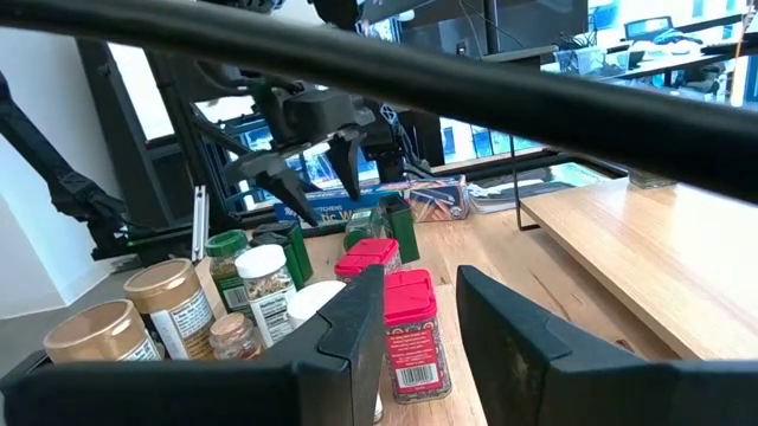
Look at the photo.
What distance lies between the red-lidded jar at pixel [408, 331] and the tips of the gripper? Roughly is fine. My estimate: 17 centimeters.
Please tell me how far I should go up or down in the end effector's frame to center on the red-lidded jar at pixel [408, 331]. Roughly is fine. It's 12 centimeters down in the gripper's frame.
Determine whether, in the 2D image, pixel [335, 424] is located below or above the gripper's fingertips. In the 2D image, pixel [335, 424] is below the gripper's fingertips.
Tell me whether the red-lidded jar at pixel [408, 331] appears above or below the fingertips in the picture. The red-lidded jar at pixel [408, 331] appears below the fingertips in the picture.
